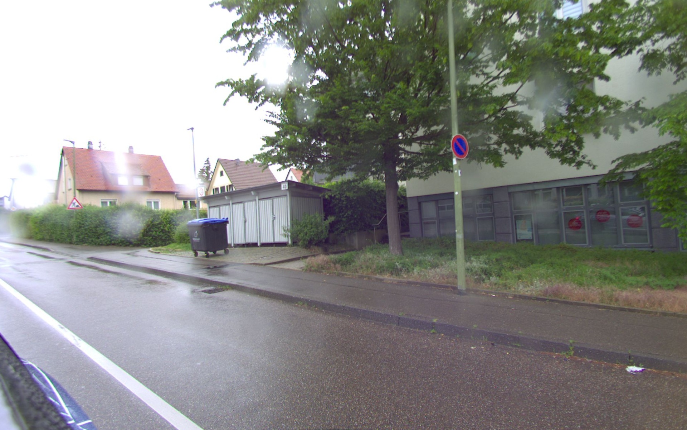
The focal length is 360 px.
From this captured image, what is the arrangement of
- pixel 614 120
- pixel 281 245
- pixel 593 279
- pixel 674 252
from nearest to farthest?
1. pixel 593 279
2. pixel 614 120
3. pixel 674 252
4. pixel 281 245

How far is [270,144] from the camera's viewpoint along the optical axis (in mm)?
9778

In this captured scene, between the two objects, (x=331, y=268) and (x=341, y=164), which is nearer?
(x=331, y=268)

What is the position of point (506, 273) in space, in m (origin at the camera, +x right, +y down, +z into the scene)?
(3.14, 1.09, 6.68)

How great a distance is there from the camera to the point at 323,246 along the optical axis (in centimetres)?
1223

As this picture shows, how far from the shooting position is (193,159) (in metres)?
19.5

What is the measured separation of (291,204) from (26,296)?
24.5ft

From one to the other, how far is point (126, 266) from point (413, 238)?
9575 mm

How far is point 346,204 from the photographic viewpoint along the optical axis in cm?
1361

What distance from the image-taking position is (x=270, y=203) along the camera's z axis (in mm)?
13306

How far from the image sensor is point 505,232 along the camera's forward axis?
37.4 ft

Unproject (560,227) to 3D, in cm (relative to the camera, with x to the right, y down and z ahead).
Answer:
(671, 38, 1079)

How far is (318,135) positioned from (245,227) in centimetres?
668

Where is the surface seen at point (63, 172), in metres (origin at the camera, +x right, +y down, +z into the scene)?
(-31.60, -4.65, 41.10)

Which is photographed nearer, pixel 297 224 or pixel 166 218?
pixel 297 224

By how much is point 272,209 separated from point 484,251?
7494 mm

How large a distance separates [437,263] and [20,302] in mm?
8215

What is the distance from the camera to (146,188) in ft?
139

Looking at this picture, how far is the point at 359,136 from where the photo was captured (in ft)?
26.4

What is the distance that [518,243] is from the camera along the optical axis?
10.7m

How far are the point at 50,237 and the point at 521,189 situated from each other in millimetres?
29593

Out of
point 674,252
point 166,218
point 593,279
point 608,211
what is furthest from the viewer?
point 166,218

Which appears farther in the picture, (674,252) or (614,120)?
(674,252)
